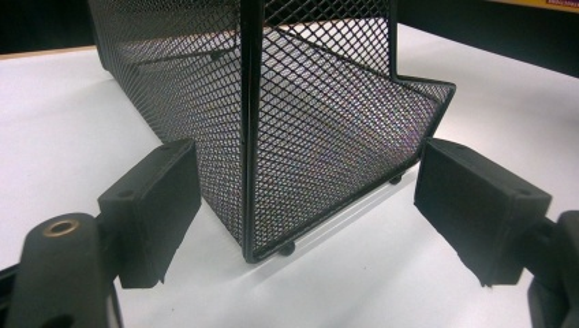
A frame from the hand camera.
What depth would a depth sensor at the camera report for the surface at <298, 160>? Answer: The camera is separated from the surface at <298, 160> by 13.7 cm.
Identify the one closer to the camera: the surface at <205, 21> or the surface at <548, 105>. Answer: When the surface at <205, 21> and the surface at <548, 105> are compared by distance to the camera, the closer is the surface at <205, 21>.
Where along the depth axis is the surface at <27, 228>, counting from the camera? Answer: In this image, the depth of the surface at <27, 228> is roughly 17.2 cm.
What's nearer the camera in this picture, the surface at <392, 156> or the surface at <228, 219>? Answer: Of the surface at <392, 156> and the surface at <228, 219>, the one in front from the camera's view is the surface at <228, 219>.
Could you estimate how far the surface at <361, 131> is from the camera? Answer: The estimated depth of the surface at <361, 131> from the camera is 15.8 cm.
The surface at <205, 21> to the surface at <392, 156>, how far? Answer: The direct distance between the surface at <205, 21> and the surface at <392, 156> works out to 14.4 cm.
